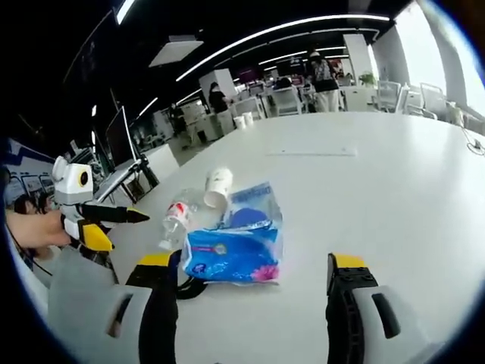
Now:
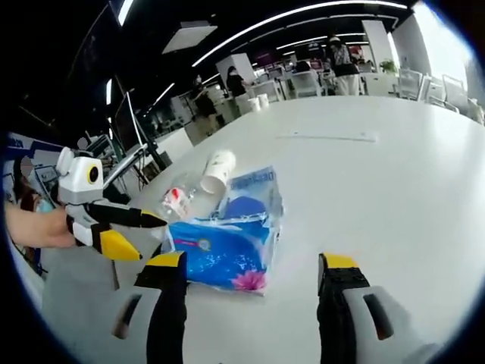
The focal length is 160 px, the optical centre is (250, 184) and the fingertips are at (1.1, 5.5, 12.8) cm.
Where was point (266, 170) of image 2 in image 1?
[263, 185]
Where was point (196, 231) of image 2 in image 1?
[213, 238]
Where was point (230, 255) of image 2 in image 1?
[245, 255]
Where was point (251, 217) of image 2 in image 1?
[258, 224]
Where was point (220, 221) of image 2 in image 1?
[229, 230]
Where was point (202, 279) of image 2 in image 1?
[223, 277]
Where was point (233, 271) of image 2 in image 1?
[251, 268]
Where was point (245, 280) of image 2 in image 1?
[261, 273]
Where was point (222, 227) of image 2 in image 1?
[236, 233]
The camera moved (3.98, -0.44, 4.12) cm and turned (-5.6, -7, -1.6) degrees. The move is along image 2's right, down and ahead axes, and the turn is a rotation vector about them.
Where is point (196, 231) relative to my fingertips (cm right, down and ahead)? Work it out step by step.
In image 1: (213, 238)
Lens distortion: small
With the camera's turn undone = (213, 238) rotated by (5.6, 7, 1.6) degrees = (233, 219)
Disparity in x = 233 − 196 = 37 px
Pixels from centre = 233 − 250 = -17 px
Depth = (focal length × move right − pixels from centre × move ahead) / disparity = (160 × 3.98 − (-17) × 4.12) / 37 = (636.8 − (-70.04)) / 37 = 706.84 / 37 = 19.1 cm
Right of the camera ≈ -6.9 cm
Down from the camera ≈ 6.0 cm
Offset = (right, down, depth) − fingertips = (-6.9, 6.0, 19.1) − (1.1, 5.5, 12.8) = (-8.0, 0.5, 6.3) cm
Between the fingers? no
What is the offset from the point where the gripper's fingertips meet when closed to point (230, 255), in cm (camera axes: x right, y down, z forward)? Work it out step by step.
In image 1: (245, 255)
Lens distortion: small
With the camera's turn undone = (245, 255) rotated by (5.6, 7, 1.6) degrees = (263, 237)
Disparity in x = 263 − 230 = 33 px
Pixels from centre = 263 − 250 = 13 px
Depth = (focal length × move right − pixels from centre × move ahead) / disparity = (160 × 3.98 − 13 × 4.12) / 33 = (636.8 − 53.56) / 33 = 583.24 / 33 = 17.7 cm
Right of the camera ≈ -2.3 cm
Down from the camera ≈ 8.4 cm
Offset = (right, down, depth) − fingertips = (-2.3, 8.4, 17.7) − (1.1, 5.5, 12.8) = (-3.4, 2.9, 4.9) cm
Between the fingers? no
